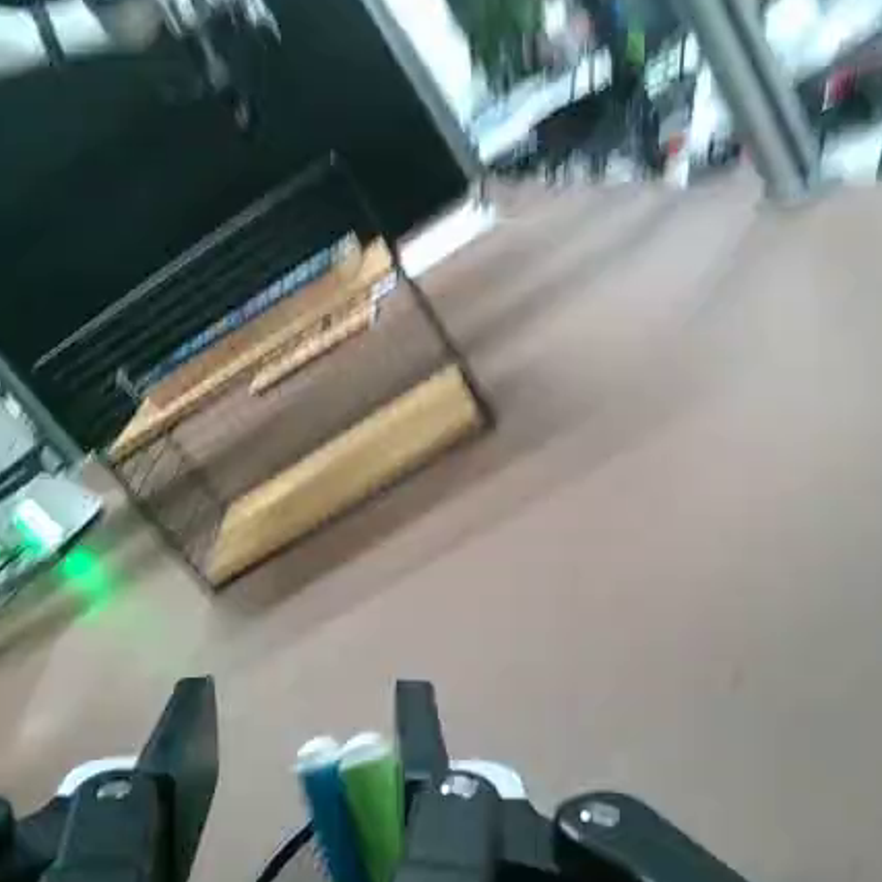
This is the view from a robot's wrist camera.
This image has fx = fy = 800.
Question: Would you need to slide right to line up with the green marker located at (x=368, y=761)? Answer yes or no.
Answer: yes

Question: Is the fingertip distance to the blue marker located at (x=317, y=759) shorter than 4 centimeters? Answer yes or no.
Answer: no

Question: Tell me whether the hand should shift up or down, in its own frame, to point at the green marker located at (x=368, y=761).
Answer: down

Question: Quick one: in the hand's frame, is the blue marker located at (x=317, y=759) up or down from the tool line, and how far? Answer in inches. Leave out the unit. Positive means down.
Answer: 2.0

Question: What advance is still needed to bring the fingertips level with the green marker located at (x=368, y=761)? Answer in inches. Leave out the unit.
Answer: 2.5

